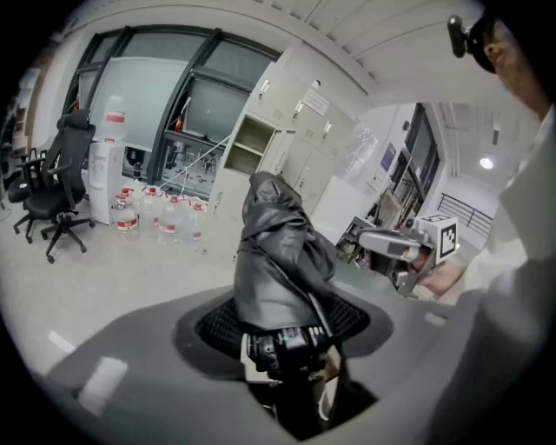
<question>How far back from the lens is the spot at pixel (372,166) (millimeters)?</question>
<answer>roughly 1694 mm</answer>
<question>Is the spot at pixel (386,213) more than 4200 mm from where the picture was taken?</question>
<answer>nope</answer>
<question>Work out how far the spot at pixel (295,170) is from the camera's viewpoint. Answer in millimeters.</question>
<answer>roughly 1034 mm</answer>
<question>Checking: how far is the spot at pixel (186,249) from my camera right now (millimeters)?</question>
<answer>roughly 1196 mm</answer>
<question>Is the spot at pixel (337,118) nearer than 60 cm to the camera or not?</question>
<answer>nope</answer>
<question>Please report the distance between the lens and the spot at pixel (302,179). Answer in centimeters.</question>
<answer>roughly 108.5 cm</answer>
